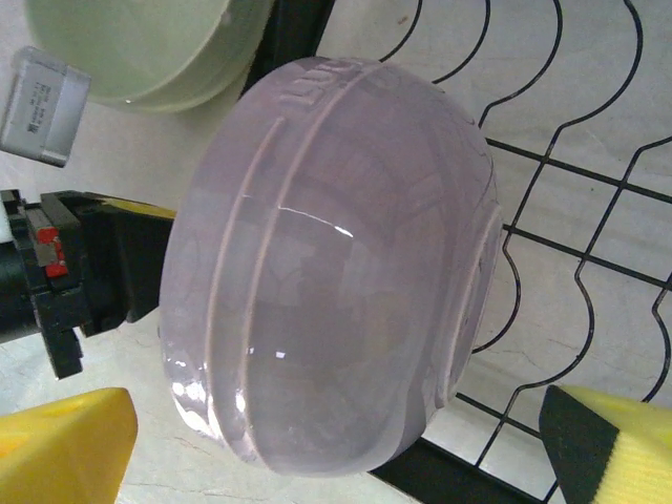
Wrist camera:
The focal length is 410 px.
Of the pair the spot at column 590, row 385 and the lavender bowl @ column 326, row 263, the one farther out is the spot at column 590, row 385.
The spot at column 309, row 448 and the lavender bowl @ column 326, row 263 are 5.1 centimetres apart.
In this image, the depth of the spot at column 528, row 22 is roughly 22.1 centimetres.
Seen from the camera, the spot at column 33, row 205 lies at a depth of 18.9 centimetres.
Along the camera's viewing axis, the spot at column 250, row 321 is 9.4 centimetres out.
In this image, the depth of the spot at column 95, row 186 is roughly 32.4 centimetres.
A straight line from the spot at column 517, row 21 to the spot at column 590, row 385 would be 20.1 centimetres long.
